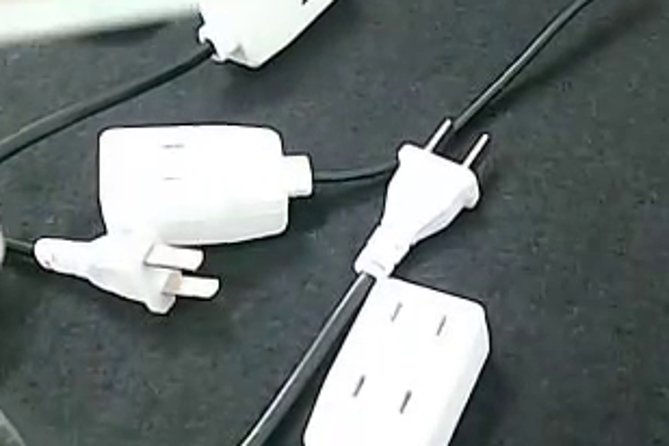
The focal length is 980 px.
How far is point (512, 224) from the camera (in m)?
0.271
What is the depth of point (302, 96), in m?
0.303
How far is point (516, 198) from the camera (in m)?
0.275
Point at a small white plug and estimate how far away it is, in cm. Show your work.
Pixel: (128, 267)
Edges: (35, 246), (217, 291)
Size in pixels = sqrt((217 - 35)^2 + (291 - 246)^2) = 187 px
True size ≈ 5.3 cm
Distance = focal length * true size / size in pixels = 980 * 5.3 / 187 = 27.8 cm
